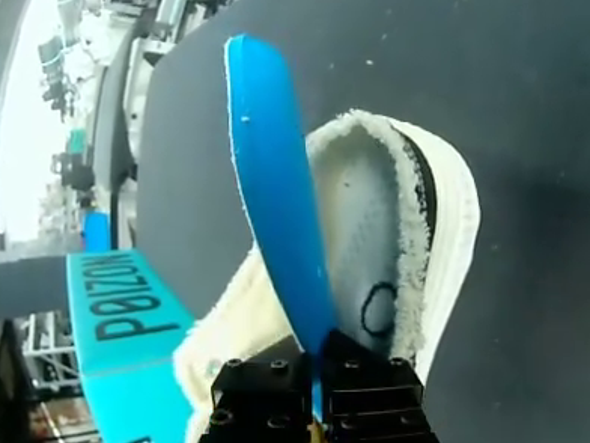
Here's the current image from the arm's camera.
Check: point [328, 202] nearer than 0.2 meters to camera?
yes
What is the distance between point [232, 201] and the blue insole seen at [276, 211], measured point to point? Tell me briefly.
I'd say 0.201 meters.
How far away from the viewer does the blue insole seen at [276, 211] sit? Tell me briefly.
The blue insole seen at [276, 211] sits about 0.090 meters away.
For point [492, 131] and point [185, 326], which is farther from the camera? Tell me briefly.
I think point [185, 326].
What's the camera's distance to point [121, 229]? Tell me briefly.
Somewhere near 1.176 meters.
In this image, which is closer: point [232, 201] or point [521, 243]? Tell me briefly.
It looks like point [521, 243] is nearer.
